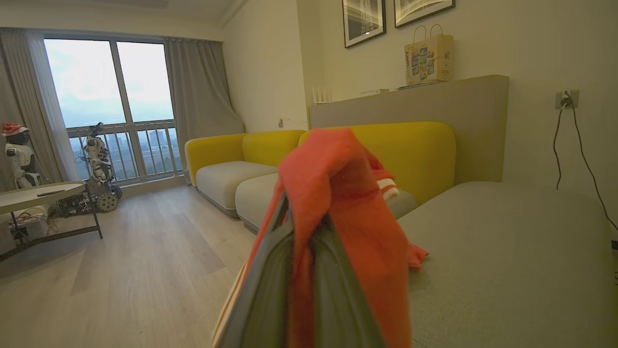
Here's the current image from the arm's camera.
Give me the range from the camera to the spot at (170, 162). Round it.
I'd say 351 centimeters.
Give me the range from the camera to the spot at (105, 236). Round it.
I'd say 185 centimeters.
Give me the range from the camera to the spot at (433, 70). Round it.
I'd say 144 centimeters.
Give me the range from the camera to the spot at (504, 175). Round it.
I'd say 130 centimeters.
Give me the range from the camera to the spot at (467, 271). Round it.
I'd say 52 centimeters.
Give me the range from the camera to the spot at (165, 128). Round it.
I'd say 342 centimeters.
